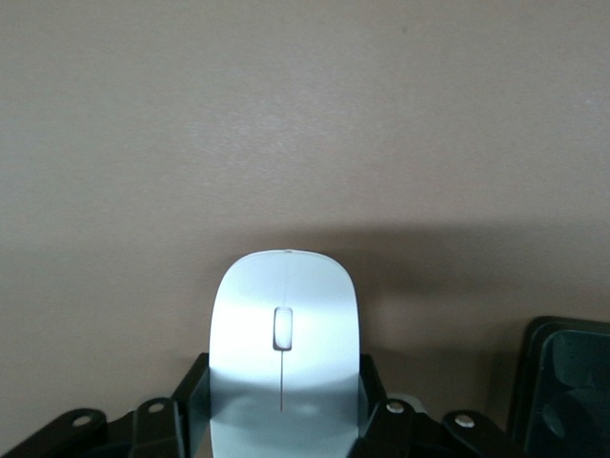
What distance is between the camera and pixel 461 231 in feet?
0.507

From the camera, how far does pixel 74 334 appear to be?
0.569 ft

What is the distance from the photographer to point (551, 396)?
147mm

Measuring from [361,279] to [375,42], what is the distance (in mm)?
97

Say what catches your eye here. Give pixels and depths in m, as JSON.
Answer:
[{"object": "white mouse", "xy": [283, 358], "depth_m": 0.136}]

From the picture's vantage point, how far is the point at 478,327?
0.159m

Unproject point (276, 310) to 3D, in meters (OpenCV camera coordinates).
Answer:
(-0.012, 0.029, 0.138)

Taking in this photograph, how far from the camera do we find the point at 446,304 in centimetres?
15.9

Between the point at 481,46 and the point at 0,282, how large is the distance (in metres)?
0.237

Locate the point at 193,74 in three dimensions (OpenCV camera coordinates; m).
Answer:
(-0.048, -0.067, 0.155)

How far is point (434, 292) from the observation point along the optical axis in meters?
0.158

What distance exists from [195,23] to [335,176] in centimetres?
8.6

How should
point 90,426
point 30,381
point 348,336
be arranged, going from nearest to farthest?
point 90,426 < point 348,336 < point 30,381

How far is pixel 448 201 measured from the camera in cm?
15.3

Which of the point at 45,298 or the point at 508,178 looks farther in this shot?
the point at 45,298

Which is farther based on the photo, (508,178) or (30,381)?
(30,381)

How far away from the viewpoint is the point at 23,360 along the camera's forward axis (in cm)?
17.7
